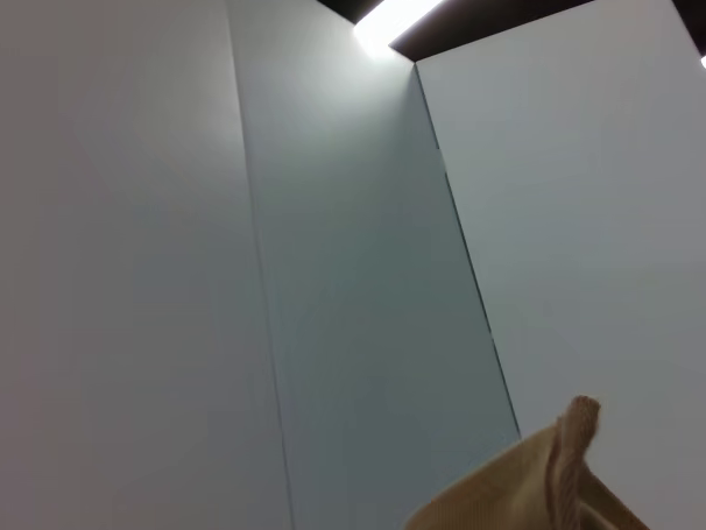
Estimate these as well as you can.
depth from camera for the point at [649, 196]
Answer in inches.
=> Depth: 38 inches.
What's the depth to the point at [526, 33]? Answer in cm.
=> The point at [526, 33] sits about 113 centimeters away.
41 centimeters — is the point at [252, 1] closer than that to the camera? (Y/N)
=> N.
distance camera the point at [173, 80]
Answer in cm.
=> 68 centimeters.
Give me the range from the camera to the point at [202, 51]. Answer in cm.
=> The point at [202, 51] sits about 74 centimeters away.
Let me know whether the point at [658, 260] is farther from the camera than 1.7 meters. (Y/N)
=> N.
